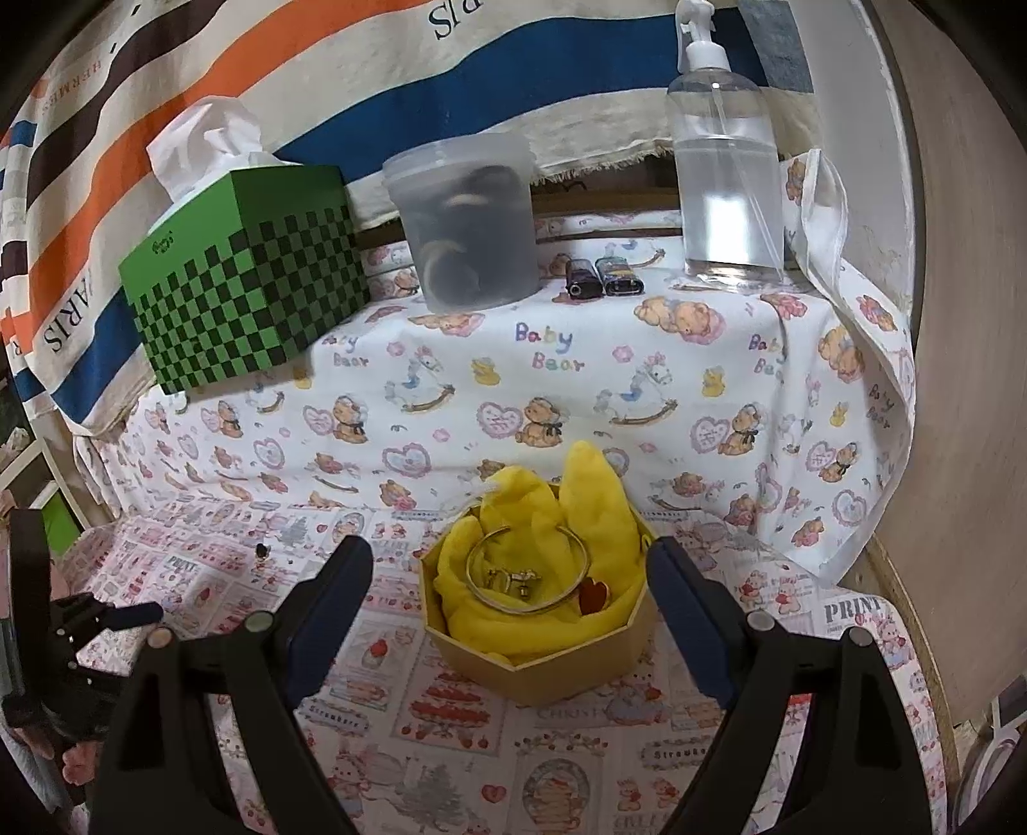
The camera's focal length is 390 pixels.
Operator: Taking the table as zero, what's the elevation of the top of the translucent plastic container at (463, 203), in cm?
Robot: Measured up from the table, the highest point of the translucent plastic container at (463, 203) is at 24.2 centimetres.
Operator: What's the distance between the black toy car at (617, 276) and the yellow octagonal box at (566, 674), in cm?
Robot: The direct distance between the black toy car at (617, 276) and the yellow octagonal box at (566, 674) works out to 20.8 centimetres.
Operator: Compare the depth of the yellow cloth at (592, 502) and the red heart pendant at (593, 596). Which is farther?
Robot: Of the yellow cloth at (592, 502) and the red heart pendant at (593, 596), the more distant from the viewpoint is the yellow cloth.
